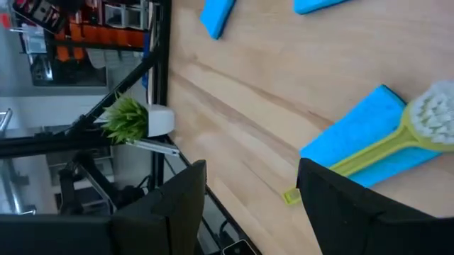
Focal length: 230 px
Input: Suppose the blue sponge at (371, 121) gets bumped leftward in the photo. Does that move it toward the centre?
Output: yes
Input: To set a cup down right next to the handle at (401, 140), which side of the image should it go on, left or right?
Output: right
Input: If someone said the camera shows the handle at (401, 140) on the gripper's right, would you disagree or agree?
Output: agree
